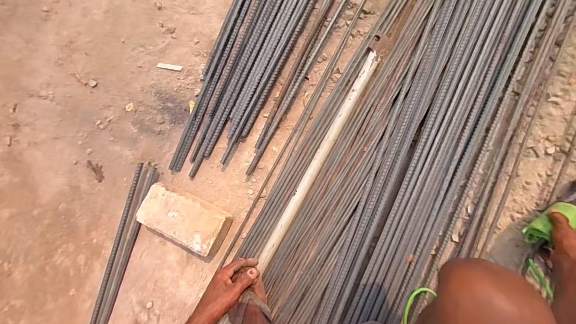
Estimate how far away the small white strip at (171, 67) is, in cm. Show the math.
Edge pixels: (156, 65), (182, 69)
True size ≈ 7.3 cm
Apparent size = sqrt((182 - 156)^2 + (69 - 65)^2) = 26 px
Focal length ≈ 250 px
Distance from the camera = focal length * true size / apparent size = 250 * 7.3 / 26 = 70.2 cm
